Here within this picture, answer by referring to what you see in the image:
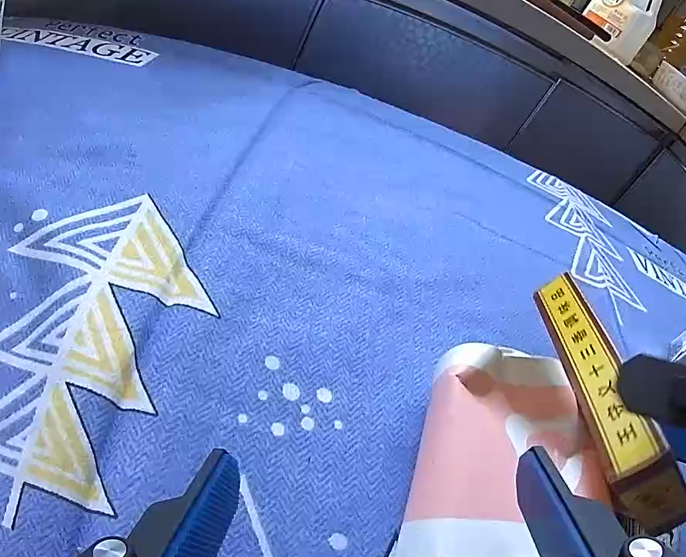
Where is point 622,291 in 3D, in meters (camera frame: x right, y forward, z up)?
(0.222, 0.330, -0.005)

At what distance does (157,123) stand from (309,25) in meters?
0.30

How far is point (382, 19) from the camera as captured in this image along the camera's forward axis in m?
0.50

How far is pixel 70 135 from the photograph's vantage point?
0.721ft

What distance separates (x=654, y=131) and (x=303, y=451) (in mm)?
942

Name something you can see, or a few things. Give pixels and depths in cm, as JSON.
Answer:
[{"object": "blue tablecloth", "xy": [229, 172], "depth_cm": 24.3}]

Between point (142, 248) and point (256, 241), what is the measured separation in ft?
0.17

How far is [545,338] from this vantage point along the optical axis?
248 millimetres

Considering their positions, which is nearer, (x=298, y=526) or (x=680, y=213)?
(x=298, y=526)

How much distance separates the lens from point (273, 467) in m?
0.15

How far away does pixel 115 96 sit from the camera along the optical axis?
0.846 ft

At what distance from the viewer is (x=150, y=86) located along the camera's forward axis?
27.9cm

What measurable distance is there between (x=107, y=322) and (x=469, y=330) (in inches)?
6.51

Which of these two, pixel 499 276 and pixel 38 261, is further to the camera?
pixel 499 276

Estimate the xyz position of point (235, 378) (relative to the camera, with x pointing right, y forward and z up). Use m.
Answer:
(-0.039, 0.164, -0.035)

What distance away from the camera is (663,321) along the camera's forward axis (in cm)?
32.9

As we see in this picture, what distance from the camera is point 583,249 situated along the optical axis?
345 millimetres

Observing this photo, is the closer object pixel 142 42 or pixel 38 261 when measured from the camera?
pixel 38 261
